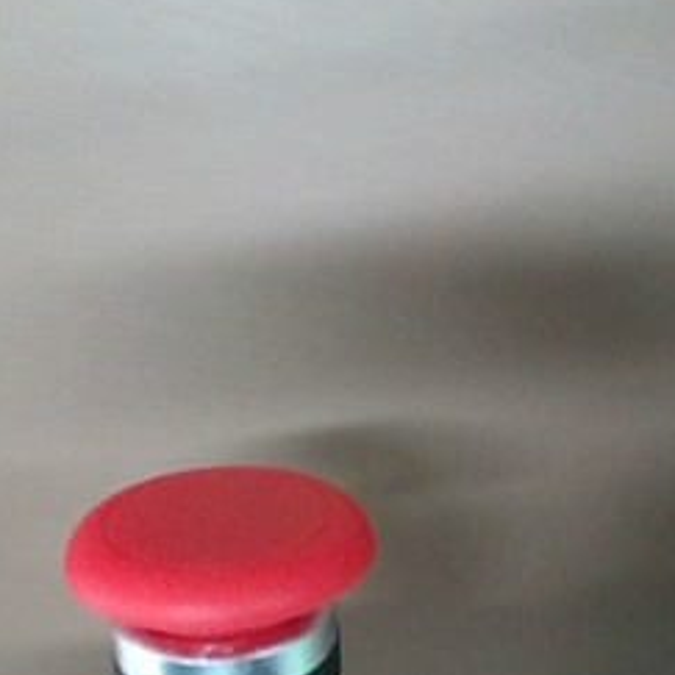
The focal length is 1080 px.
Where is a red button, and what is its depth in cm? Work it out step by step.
Pixel: (209, 556)
Endpoints: (68, 556), (370, 556)
Span in pixels = 370 - 68 = 302 px
Real span ≈ 3.7 cm
Depth = focal length · real span / span in pixels = 1080 · 3.7 / 302 = 13.2 cm
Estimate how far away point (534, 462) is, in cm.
20.1
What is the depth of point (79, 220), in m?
0.199
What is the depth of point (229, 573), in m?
0.125
